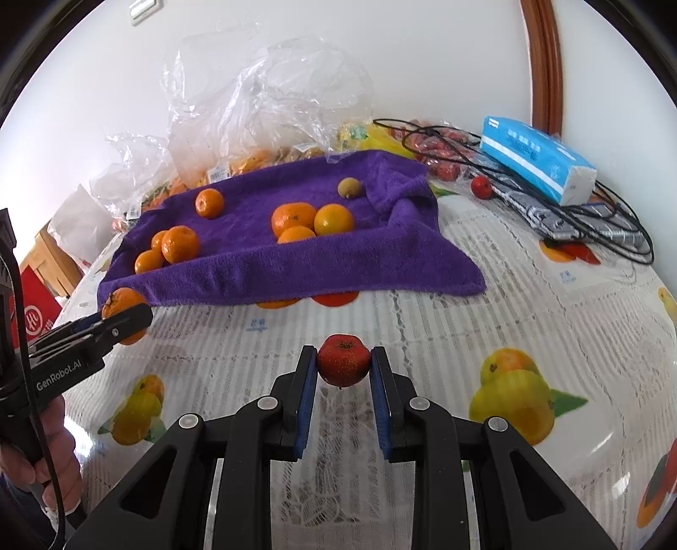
Q: Estimate the red fruit's real width, not how big it looks in the image.
A: 0.023 m
